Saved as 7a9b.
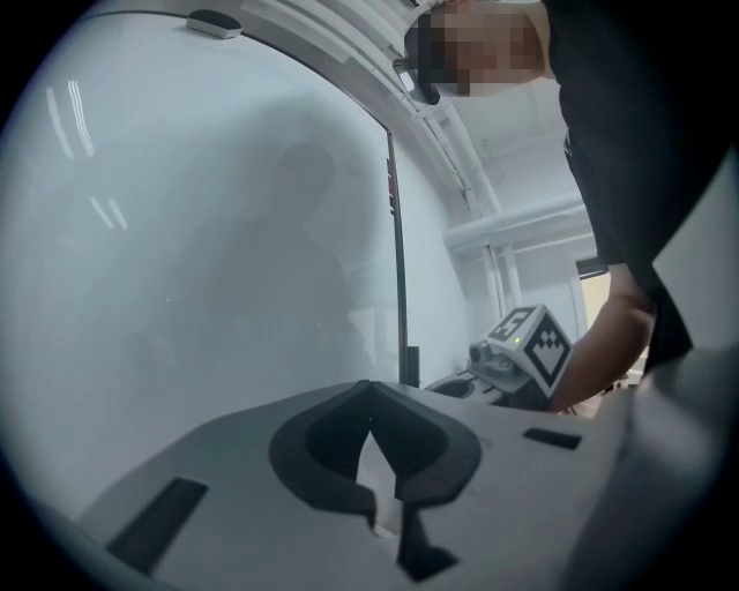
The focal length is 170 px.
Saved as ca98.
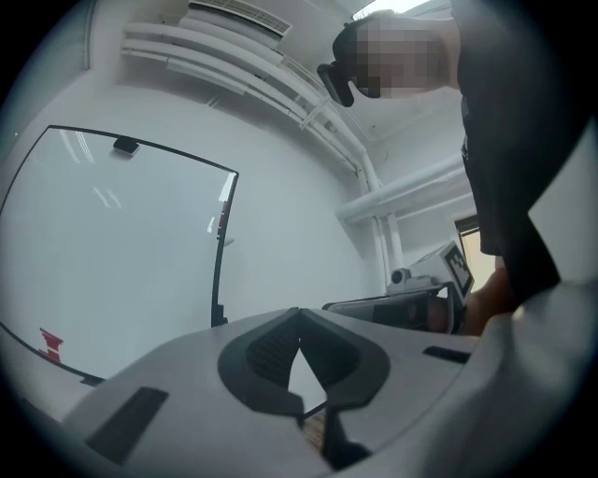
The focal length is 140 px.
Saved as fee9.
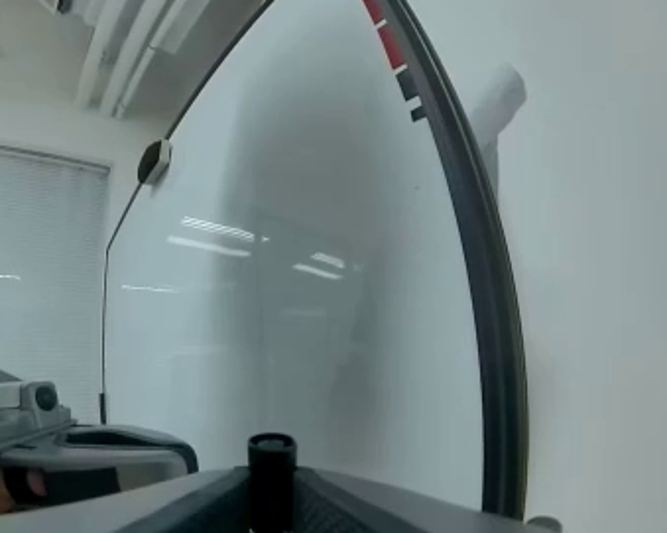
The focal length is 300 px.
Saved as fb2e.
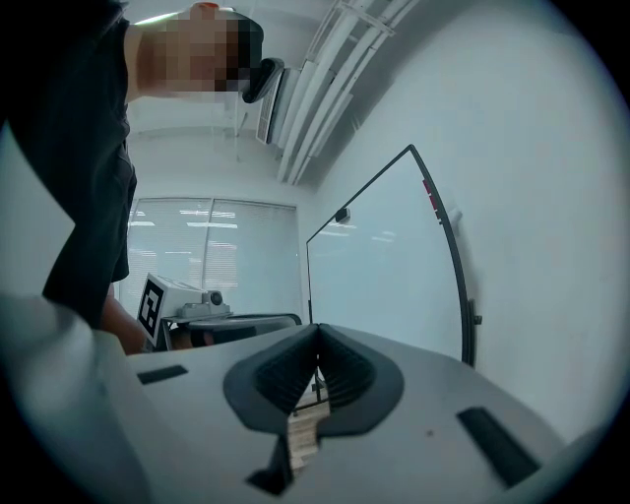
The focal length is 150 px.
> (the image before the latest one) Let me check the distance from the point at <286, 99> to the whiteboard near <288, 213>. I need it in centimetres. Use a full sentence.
Between the point at <286, 99> and the whiteboard near <288, 213>, the distance is 12.8 cm.
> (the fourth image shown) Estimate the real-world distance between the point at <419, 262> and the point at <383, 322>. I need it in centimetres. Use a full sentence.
The real-world distance between the point at <419, 262> and the point at <383, 322> is approximately 30.5 cm.
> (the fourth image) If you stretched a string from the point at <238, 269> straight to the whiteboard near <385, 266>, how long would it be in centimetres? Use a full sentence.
Taking depth into account, the point at <238, 269> and the whiteboard near <385, 266> are 148.5 cm apart.
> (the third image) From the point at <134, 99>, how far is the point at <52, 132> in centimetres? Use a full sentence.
The straight-line distance between the point at <134, 99> and the point at <52, 132> is 57.4 cm.
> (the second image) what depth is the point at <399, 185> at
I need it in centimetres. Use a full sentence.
Relative to the camera, the point at <399, 185> sits at a depth of 110.0 cm.
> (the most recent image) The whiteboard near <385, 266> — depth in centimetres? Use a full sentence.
The whiteboard near <385, 266> has a depth from the camera of 59.3 cm.
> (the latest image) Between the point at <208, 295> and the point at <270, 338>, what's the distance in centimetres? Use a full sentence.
The point at <270, 338> lies at a distance from the point at <208, 295> of about 13.3 cm.
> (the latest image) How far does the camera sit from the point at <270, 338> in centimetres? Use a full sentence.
The point at <270, 338> has a depth from the camera of 8.1 cm.
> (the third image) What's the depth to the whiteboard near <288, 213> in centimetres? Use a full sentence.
Looking through the camera, the whiteboard near <288, 213> is about 25.9 cm away.
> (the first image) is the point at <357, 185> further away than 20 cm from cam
Yes.
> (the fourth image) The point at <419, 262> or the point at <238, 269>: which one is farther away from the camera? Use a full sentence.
Given the point at <419, 262> and the point at <238, 269>, the farther one from the lens is the point at <238, 269>.
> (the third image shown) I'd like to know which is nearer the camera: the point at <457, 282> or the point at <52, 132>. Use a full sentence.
Depth-wise, of the point at <457, 282> and the point at <52, 132>, the nearer is the point at <457, 282>.
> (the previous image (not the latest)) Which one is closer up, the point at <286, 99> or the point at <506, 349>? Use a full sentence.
Of the point at <286, 99> and the point at <506, 349>, the lower depth value goes to the point at <506, 349>.
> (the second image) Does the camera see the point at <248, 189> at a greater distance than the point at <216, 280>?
Yes.
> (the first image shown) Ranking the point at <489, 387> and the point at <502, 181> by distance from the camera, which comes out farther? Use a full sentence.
Measured from the camera, the farther of the point at <489, 387> and the point at <502, 181> is the point at <502, 181>.
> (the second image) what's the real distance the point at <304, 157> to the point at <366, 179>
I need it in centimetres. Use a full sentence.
The straight-line distance between the point at <304, 157> and the point at <366, 179> is 88.0 cm.
